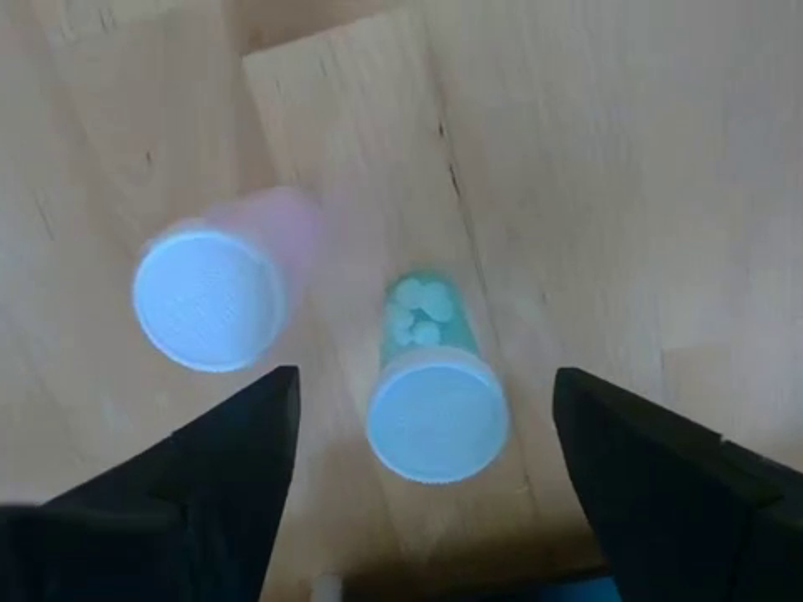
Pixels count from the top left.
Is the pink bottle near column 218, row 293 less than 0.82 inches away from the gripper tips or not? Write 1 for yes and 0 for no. 0
